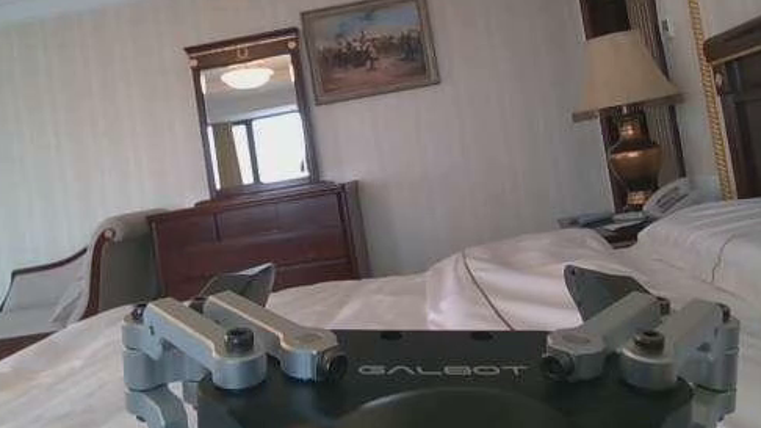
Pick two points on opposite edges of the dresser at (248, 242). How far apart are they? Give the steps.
Physical size ≈ 113.2 cm
Opposite edges: (157, 256), (361, 226)
Apparent size = √((361 - 157)² + (256 - 226)²) = 206 px
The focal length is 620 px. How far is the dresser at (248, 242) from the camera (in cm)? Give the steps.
Distance = focal length · physical size / apparent size = 620 · 113.2 / 206 = 340.7 cm
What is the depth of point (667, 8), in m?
2.37
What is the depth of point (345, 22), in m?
3.74
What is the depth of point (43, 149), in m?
3.86
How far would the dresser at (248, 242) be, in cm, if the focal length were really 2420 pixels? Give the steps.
Distance = focal length · physical size / apparent size = 2420 · 113.2 / 206 = 1329.8 cm
